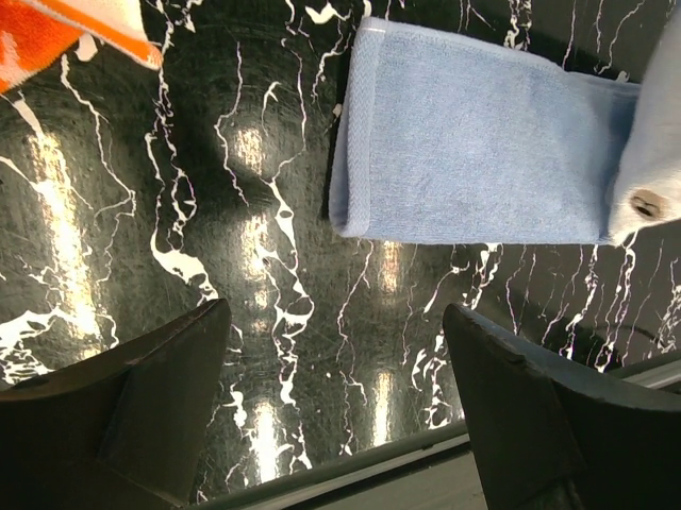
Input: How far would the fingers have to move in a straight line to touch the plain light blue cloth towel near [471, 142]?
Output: 17.1 cm
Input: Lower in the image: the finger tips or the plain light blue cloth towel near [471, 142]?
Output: the finger tips
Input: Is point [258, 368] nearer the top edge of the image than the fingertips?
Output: no
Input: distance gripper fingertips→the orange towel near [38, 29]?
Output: 16.0 cm
